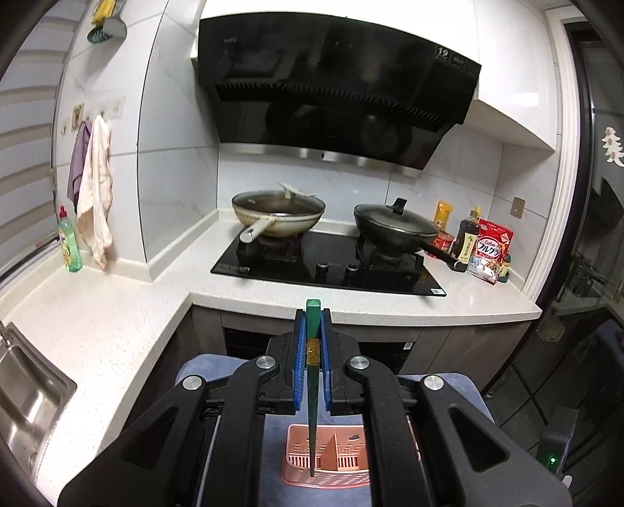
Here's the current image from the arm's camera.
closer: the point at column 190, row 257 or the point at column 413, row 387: the point at column 413, row 387
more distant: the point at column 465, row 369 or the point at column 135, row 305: the point at column 465, row 369
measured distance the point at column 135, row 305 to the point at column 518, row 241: 1.509 metres
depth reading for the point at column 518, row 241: 0.853 metres
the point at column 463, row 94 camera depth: 0.533 metres
